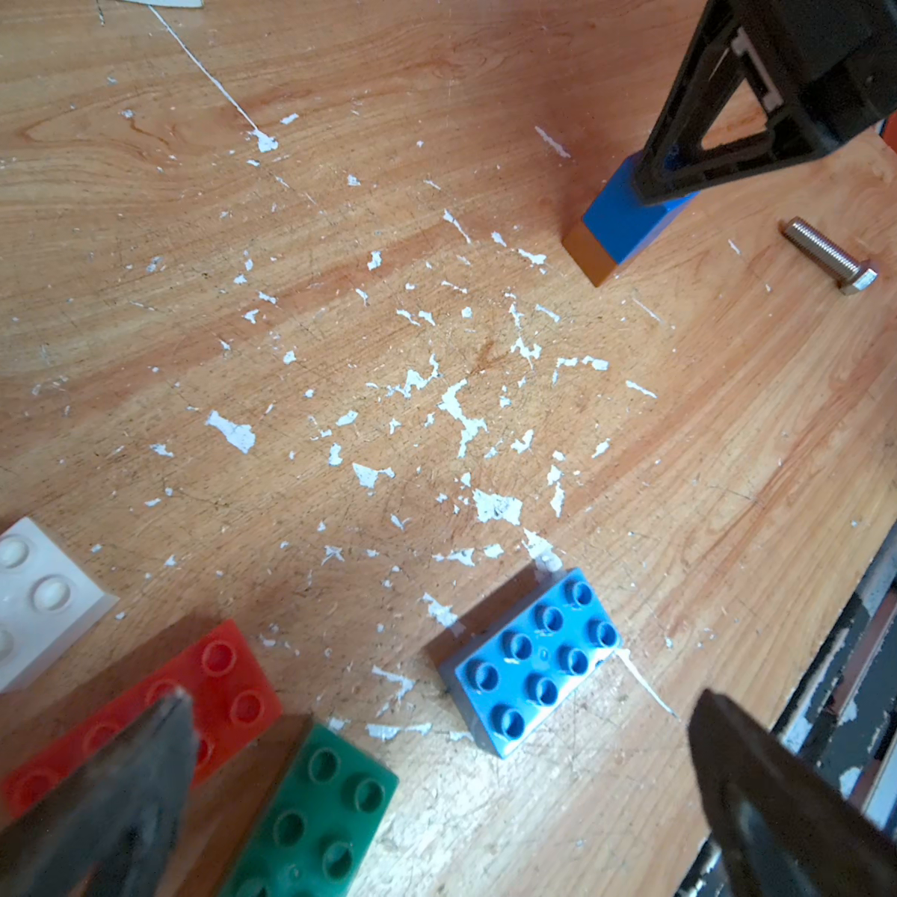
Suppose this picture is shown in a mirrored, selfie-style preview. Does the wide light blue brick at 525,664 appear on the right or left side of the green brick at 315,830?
left
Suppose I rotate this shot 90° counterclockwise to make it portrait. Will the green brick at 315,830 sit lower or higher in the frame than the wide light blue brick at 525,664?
lower
